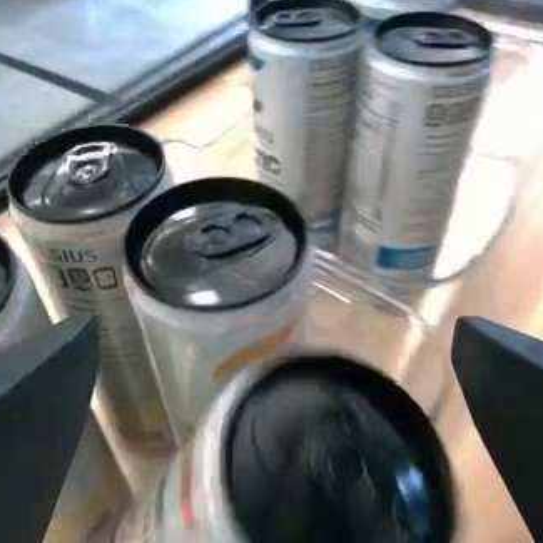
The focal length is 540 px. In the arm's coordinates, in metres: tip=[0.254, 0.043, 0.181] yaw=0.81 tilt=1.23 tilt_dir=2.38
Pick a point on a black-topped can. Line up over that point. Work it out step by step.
Black-topped can: pixel (331, 441)
Where the gripper would land: (273, 411)
Offset right in the image ≈ 0.013 m
Offset up in the image ≈ -0.005 m
Image right, in the arm's axes = (cos(yaw), sin(yaw)) = (cos(0.81), sin(0.81)) = (0.689, 0.724)
Image up, in the arm's axes = (-sin(yaw), cos(yaw)) = (-0.724, 0.689)
Move = offset right × image right + offset up × image up = 0.013 × (0.689, 0.724) + (-0.005) × (-0.724, 0.689) = (0.013, 0.006) m
Goal = tip + move = (0.254, 0.043) + (0.013, 0.006) = (0.267, 0.049) m
Distance to move = √(0.013² + 0.006²) = 0.014 m
Lined up to begin with (within 0.02 m)? 0.014 < 0.02, so yes
